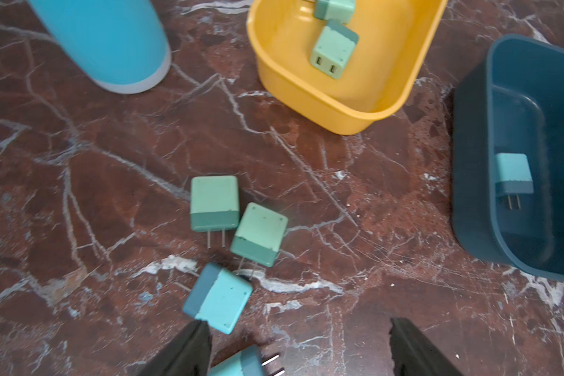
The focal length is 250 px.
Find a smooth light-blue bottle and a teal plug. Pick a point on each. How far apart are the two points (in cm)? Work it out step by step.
Smooth light-blue bottle: at (95, 11), depth ≈ 17.8 cm
Teal plug: at (335, 43), depth ≈ 27.2 cm
Difference in the image plane ≈ 19.0 cm
Depth difference = 27.2 - 17.8 = 9.4 cm
Distance = √(difference in the image plane² + depth difference²) = √(19.0² + 9.4²) = 21.2 cm
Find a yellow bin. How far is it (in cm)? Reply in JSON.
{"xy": [402, 1], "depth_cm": 33.1}
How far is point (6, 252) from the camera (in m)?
0.209
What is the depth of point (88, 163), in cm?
23.3
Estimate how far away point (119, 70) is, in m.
0.222
